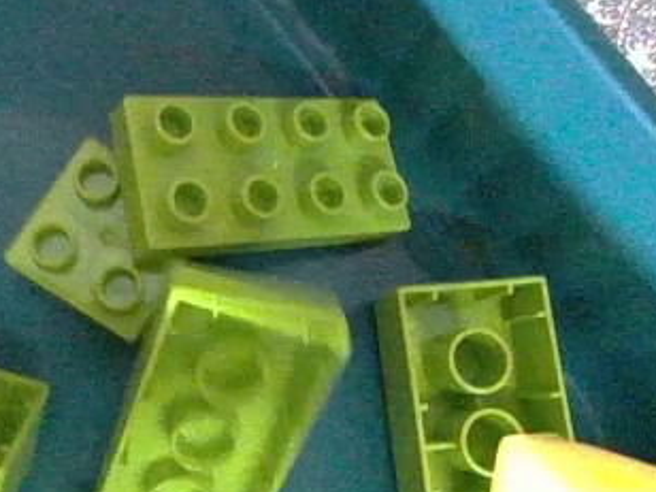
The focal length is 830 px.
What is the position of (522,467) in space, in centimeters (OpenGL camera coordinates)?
(2.0, -2.3, -9.1)

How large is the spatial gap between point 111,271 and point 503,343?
3.13 inches

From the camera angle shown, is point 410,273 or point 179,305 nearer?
point 179,305

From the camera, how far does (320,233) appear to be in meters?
0.17

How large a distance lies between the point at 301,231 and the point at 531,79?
5.3 cm

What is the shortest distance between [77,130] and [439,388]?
0.324 feet

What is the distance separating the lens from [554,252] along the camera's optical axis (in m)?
0.18

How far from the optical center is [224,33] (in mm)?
199

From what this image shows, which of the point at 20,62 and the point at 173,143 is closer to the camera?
the point at 173,143

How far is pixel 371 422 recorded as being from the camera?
7.46 inches

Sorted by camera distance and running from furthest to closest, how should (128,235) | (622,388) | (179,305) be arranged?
(622,388), (128,235), (179,305)

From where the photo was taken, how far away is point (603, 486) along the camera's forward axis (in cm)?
8.4

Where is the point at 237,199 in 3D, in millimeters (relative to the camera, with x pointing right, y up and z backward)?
(-18, 9, -163)

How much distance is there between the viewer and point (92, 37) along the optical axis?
19.3cm

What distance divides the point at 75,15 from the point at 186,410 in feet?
0.34

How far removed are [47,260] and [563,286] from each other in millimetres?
107

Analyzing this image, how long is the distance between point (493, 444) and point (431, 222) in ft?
0.17

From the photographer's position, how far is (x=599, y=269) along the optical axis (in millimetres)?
174

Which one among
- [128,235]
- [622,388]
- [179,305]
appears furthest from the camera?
[622,388]

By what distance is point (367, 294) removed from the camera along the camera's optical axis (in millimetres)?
194

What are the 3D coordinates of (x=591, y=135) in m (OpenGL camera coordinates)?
(0.046, 0.020, -0.156)

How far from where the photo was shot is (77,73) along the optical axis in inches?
7.49

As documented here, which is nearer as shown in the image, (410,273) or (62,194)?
(62,194)
